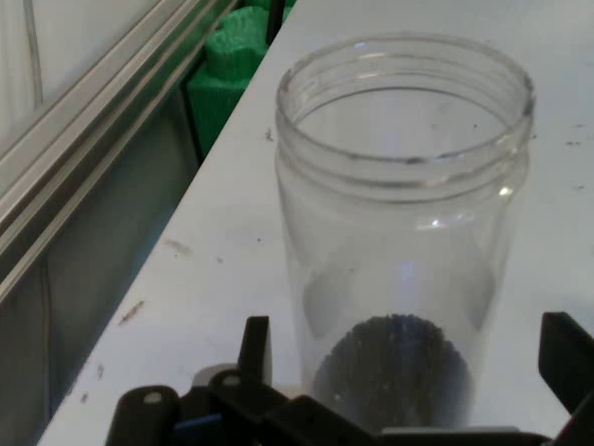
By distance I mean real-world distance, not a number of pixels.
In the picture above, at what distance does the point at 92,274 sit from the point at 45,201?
0.23m

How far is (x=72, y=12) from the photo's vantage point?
0.60 m

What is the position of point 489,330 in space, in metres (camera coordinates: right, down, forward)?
(0.095, 0.053, 0.302)

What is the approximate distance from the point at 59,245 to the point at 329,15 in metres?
0.36

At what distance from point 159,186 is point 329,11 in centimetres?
33.7

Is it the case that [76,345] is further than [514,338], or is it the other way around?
[76,345]

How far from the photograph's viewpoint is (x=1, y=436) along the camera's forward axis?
56.9cm

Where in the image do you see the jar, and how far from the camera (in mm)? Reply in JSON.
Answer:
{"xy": [403, 230], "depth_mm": 142}

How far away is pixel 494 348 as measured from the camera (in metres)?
0.30

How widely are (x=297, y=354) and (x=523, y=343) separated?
0.371ft

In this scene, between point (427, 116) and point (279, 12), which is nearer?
point (427, 116)

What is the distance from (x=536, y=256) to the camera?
1.145 ft

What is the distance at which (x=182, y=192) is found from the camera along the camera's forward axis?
0.90m

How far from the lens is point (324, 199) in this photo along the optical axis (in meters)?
0.14

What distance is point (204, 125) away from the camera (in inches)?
29.81

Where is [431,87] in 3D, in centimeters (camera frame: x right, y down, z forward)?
(4.0, -4.0, 18.1)

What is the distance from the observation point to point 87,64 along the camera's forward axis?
610 mm
